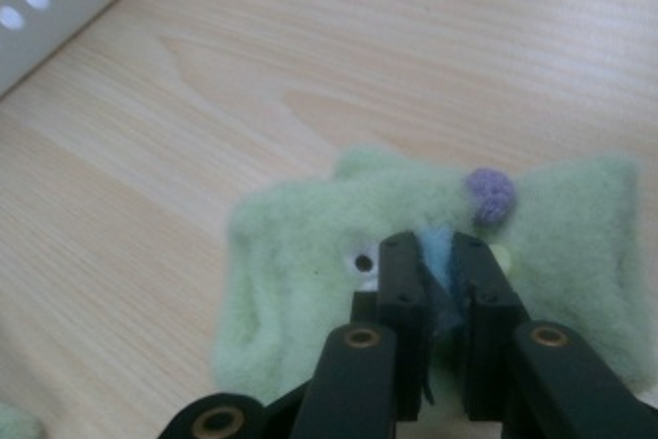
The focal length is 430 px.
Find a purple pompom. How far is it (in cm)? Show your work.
Position in the image: (488, 191)
Opposite edges: (485, 169), (500, 224)
Apparent size = sqrt((500 - 485)^2 + (224 - 169)^2) = 57 px
Physical size ≈ 1.5 cm
Depth = focal length * physical size / apparent size = 430 * 1.5 / 57 = 11.3 cm
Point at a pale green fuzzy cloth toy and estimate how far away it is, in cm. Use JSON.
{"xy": [297, 269], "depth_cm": 11.7}
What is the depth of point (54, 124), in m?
0.186
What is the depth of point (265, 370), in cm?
10.1
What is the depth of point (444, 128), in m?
0.152
